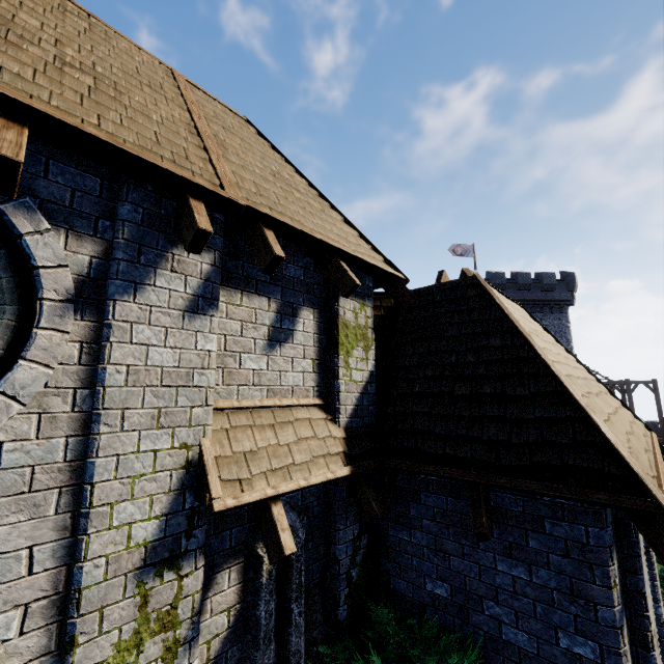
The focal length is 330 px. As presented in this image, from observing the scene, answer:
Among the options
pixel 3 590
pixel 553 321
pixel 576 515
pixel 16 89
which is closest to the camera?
pixel 3 590

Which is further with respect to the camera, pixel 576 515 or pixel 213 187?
pixel 576 515

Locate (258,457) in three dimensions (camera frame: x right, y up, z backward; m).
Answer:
(-0.79, -1.36, -3.60)

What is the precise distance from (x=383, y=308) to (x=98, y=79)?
18.0 feet

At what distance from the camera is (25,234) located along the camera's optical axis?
8.35 ft

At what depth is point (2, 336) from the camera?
2473mm

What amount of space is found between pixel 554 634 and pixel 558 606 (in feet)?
1.01

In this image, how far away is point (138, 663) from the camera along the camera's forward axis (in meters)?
2.67

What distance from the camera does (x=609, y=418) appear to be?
4.46m

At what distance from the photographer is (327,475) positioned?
3963 millimetres

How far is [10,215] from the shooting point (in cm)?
250

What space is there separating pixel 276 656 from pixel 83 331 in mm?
4026

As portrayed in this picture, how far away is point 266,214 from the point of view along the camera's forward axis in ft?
12.3

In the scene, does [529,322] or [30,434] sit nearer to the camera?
[30,434]

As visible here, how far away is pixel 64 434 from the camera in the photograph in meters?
2.60

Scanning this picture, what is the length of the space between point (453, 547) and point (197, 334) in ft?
14.3

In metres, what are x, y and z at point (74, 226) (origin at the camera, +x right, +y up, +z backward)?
(-2.19, 0.89, -2.81)

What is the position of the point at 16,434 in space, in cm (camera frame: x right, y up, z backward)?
(-228, -74, -240)

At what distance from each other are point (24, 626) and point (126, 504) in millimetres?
875

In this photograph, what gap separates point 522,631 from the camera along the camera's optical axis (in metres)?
3.89

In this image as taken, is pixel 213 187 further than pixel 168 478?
Yes

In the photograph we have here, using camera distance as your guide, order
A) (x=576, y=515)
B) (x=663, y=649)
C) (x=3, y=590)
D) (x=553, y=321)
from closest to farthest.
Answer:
(x=3, y=590) → (x=576, y=515) → (x=663, y=649) → (x=553, y=321)

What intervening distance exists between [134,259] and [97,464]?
1.75 meters
